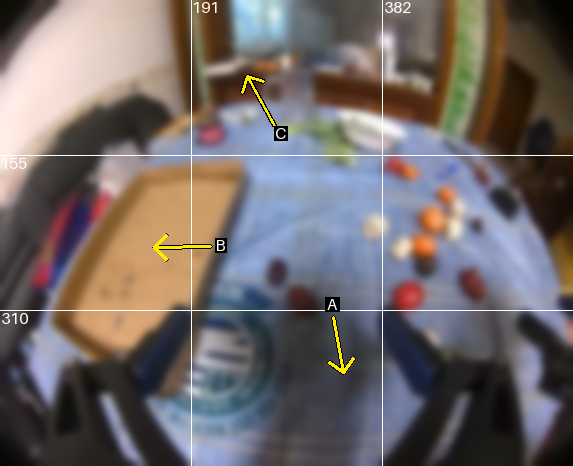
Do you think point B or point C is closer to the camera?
Closer: point B

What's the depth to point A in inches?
6.3 inches, roughly.

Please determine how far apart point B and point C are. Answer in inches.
They're about 41.6 inches apart.

